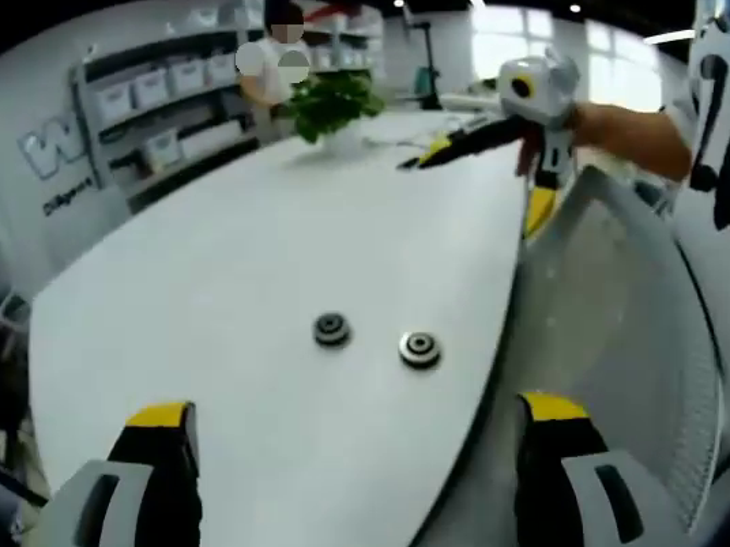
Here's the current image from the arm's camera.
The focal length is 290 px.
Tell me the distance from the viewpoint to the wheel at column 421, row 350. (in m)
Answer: 0.279 meters
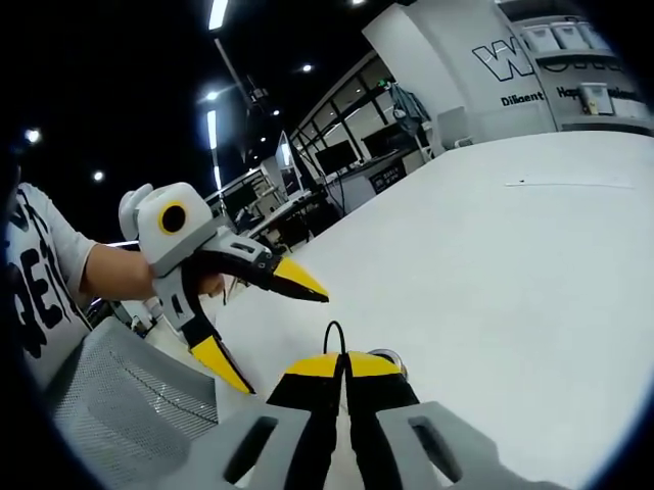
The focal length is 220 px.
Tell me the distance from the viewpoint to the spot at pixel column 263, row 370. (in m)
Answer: 0.221 meters
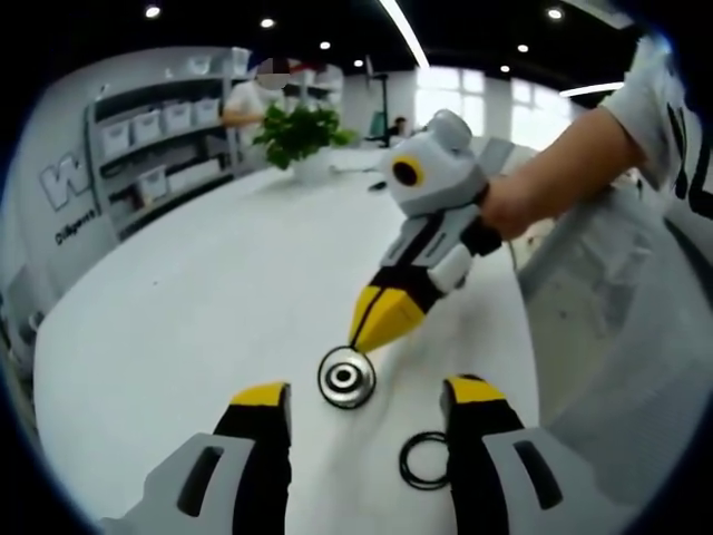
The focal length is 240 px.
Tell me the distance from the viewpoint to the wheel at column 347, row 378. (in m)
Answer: 0.175 meters
